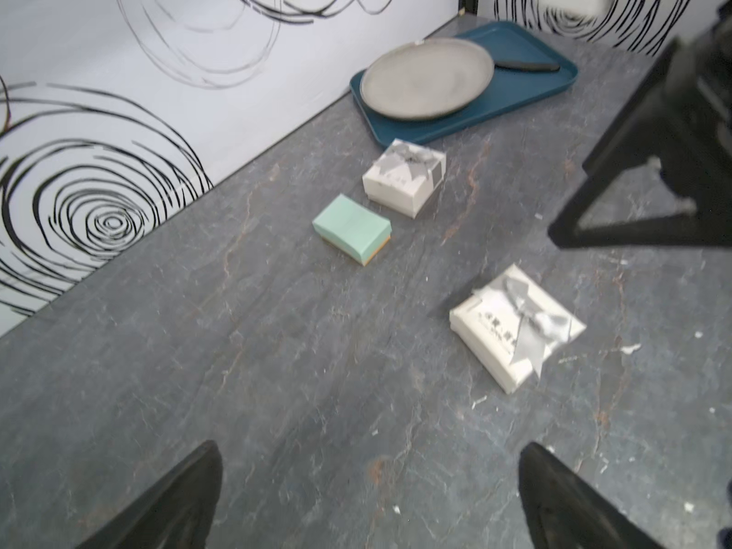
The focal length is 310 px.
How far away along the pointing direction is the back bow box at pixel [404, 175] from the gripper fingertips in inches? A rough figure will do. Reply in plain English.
Around 12 in to go.

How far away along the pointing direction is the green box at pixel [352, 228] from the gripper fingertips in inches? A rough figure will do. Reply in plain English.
Around 11 in to go.

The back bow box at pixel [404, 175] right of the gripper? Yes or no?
yes

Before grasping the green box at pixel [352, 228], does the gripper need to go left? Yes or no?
yes

